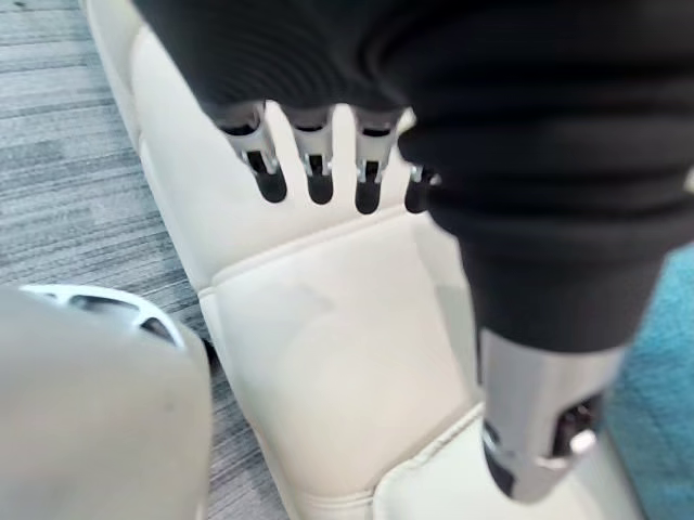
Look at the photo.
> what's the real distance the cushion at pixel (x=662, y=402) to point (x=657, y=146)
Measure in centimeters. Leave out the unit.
31.1
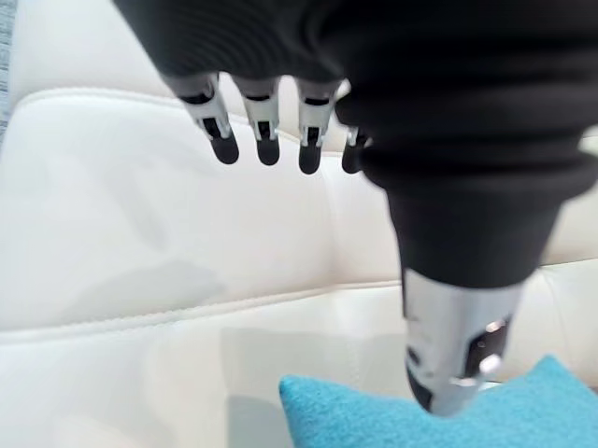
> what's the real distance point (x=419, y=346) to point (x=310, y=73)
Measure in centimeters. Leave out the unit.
6.8
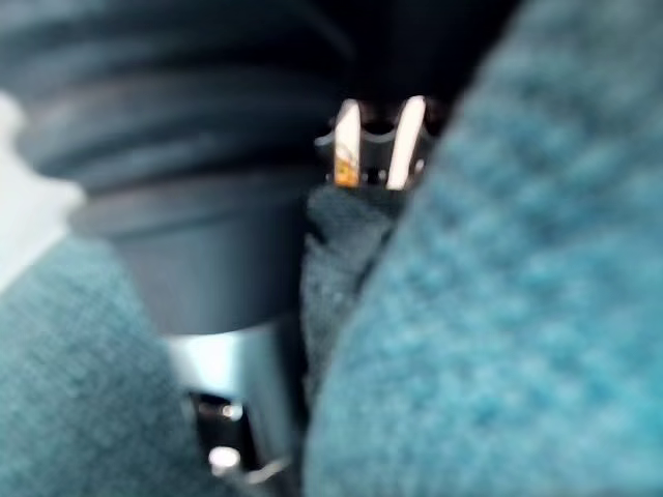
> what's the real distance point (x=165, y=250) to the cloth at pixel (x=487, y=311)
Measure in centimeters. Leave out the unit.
4.9
